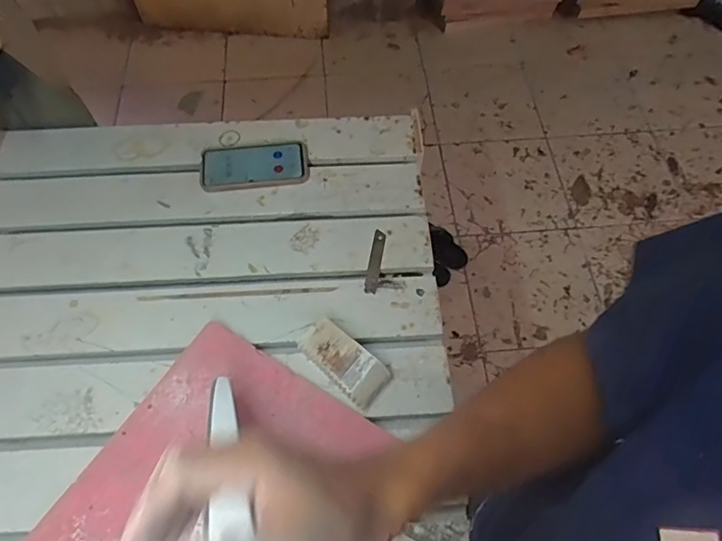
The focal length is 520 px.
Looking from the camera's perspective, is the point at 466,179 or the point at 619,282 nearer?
the point at 619,282

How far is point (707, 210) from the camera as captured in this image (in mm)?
1741

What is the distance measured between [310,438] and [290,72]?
1.728m

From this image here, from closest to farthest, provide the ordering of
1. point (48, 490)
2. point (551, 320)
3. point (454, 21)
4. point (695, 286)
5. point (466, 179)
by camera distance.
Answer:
point (695, 286) < point (48, 490) < point (551, 320) < point (466, 179) < point (454, 21)

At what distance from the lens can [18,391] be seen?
650mm

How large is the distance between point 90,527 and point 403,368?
1.296 ft

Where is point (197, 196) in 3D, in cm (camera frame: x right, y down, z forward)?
(-24.9, -11.2, 79.1)

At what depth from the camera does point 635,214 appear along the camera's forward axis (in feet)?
5.612

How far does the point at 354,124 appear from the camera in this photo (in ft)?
2.820

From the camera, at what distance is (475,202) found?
1.742 meters

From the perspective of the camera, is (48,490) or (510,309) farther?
(510,309)

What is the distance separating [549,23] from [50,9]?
1.991m

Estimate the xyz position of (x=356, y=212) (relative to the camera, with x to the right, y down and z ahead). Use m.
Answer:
(-0.007, -0.087, 0.786)

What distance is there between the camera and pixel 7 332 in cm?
68.5

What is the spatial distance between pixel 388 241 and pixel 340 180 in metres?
0.134

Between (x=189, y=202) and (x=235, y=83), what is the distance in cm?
132.7

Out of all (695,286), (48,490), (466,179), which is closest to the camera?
(695,286)

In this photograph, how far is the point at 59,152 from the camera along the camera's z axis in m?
0.822

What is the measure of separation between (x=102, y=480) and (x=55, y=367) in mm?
164

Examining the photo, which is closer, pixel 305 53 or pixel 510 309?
pixel 510 309

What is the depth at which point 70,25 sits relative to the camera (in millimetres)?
2113

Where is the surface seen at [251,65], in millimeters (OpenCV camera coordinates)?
(-415, -775, 1959)

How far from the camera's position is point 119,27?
2.148m
